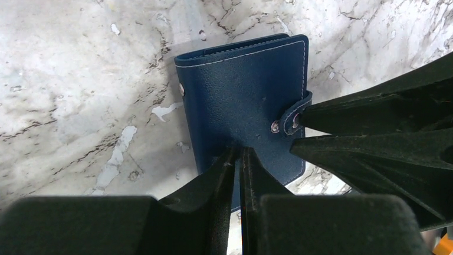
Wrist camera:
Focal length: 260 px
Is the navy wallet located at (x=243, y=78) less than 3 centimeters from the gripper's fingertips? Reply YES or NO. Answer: NO
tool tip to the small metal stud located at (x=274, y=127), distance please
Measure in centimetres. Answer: 2.8 centimeters
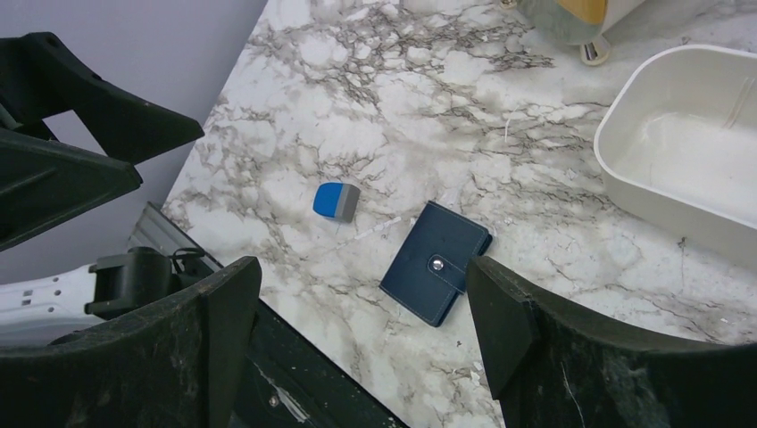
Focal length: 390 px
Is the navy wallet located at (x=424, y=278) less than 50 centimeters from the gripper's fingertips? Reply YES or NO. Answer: YES
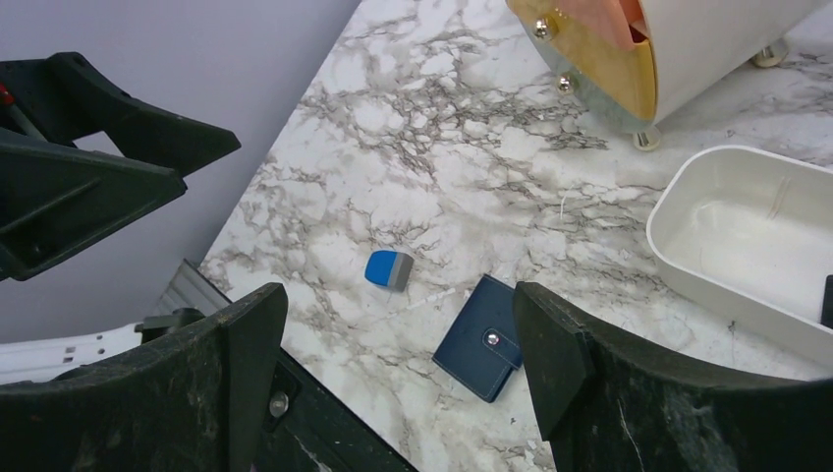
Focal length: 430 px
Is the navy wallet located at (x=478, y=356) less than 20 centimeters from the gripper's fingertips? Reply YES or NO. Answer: NO
